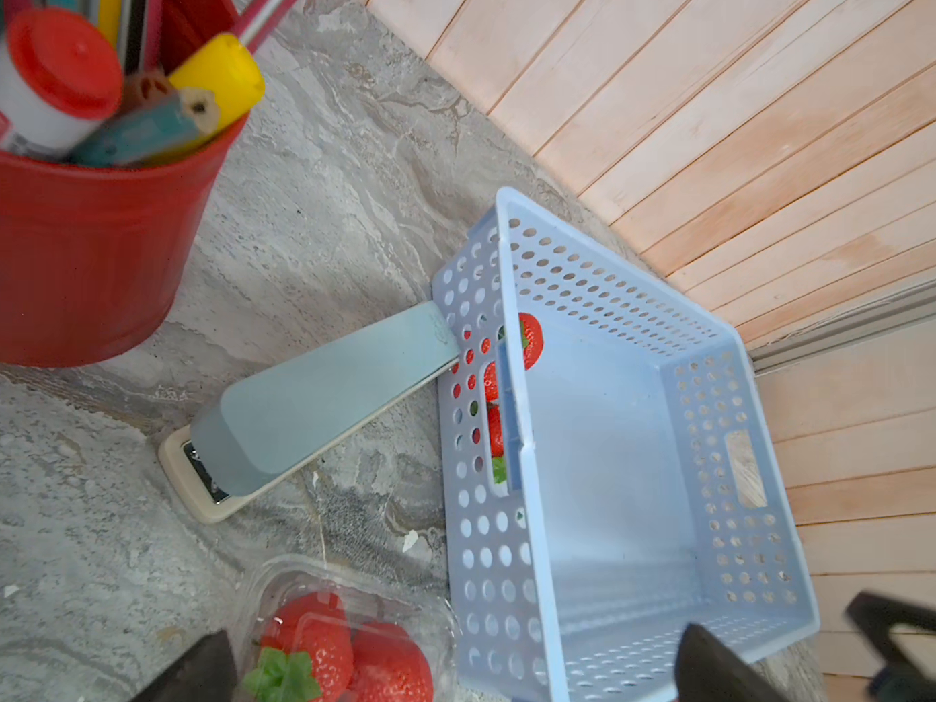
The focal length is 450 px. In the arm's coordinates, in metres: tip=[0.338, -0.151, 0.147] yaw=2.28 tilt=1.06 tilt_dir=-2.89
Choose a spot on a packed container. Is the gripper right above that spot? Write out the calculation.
Packed container: at (296, 579)
Where the gripper would land: (287, 634)
Gap right in the image ≈ 0.013 m
Gap up in the image ≈ 0.020 m
Image right, in the arm's axes = (cos(yaw), sin(yaw)) = (cos(2.28), sin(2.28)) = (-0.651, 0.759)
Image up, in the arm's axes = (-sin(yaw), cos(yaw)) = (-0.759, -0.651)
Move = gap right × image right + gap up × image up = 0.013 × (-0.651, 0.759) + 0.020 × (-0.759, -0.651) = (-0.024, -0.003) m
Target = tip + move = (0.338, -0.151) + (-0.024, -0.003) = (0.314, -0.154) m
Distance to move = √((-0.024)² + (-0.003)²) = 0.024 m
Lined up (within 0.02 m)? 0.024 ≥ 0.02, so no
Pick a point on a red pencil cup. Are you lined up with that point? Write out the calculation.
Red pencil cup: at (31, 257)
Where the gripper would land: (287, 634)
Gap right in the image ≈ -0.094 m
Gap up in the image ≈ 0.082 m
Image right, in the arm's axes = (cos(yaw), sin(yaw)) = (cos(2.28), sin(2.28)) = (-0.651, 0.759)
Image up, in the arm's axes = (-sin(yaw), cos(yaw)) = (-0.759, -0.651)
Move = gap right × image right + gap up × image up = -0.094 × (-0.651, 0.759) + 0.082 × (-0.759, -0.651) = (-0.001, -0.125) m
Target = tip + move = (0.338, -0.151) + (-0.001, -0.125) = (0.337, -0.276) m
Distance to move = √((-0.001)² + (-0.125)²) = 0.125 m
Lined up (within 0.02 m)? 0.125 ≥ 0.02, so no
